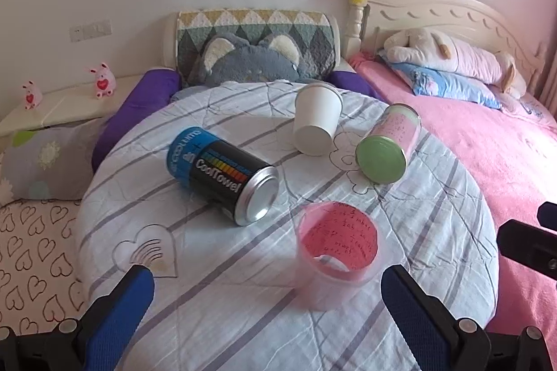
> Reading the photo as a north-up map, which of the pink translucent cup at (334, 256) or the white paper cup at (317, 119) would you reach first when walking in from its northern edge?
the white paper cup
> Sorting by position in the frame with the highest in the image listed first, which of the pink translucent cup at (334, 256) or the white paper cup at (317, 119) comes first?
the white paper cup
